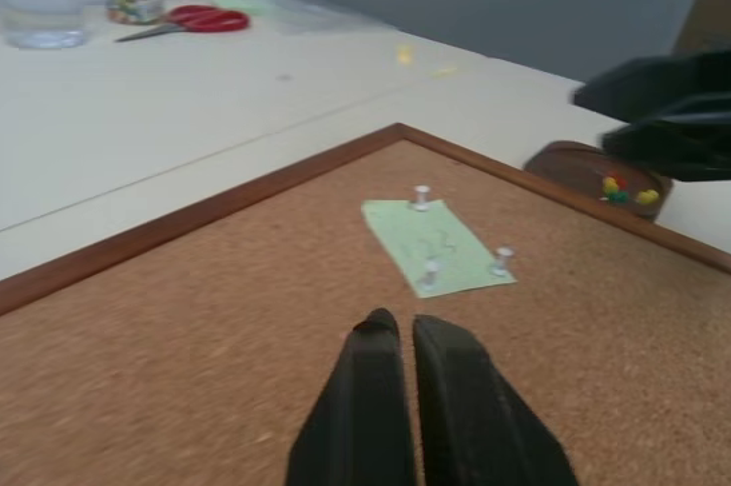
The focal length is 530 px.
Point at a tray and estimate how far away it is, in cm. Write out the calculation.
Position in the image: (595, 183)
Endpoints: (540, 150), (663, 204)
Span in the image = sqrt((663 - 540)**2 + (204 - 150)**2) = 134 px
True span ~ 9.0 cm
Distance = focal length * true span / span in the image = 530 * 9.0 / 134 = 35.6 cm
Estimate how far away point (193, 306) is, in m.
0.207
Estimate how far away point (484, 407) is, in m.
0.068
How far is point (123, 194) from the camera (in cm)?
29.2
